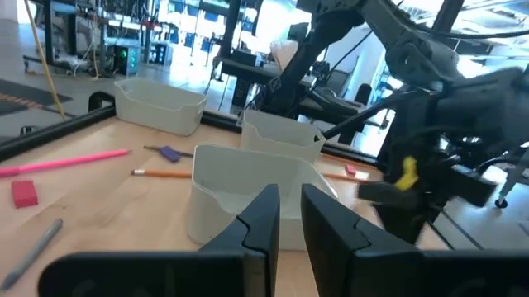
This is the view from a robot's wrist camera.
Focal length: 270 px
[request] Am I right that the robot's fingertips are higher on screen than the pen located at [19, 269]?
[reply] Yes.
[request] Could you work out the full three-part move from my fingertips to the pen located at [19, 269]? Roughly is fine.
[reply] The pen located at [19, 269] is 9 inches to the left, 5 inches down and 4 inches forward.
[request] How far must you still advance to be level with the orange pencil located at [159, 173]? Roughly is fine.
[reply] 12 inches or so.
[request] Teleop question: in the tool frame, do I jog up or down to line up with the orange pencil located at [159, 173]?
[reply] In the tool frame, the vertical direction toward the orange pencil located at [159, 173] is down.
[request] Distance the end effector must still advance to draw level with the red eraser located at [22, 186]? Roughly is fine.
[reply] Approx. 8 inches.
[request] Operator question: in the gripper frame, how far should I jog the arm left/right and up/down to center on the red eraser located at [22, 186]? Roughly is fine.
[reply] The in-plane displacement from the gripper axis to the red eraser located at [22, 186] amounts to 12 inches to the left and 4 inches down.
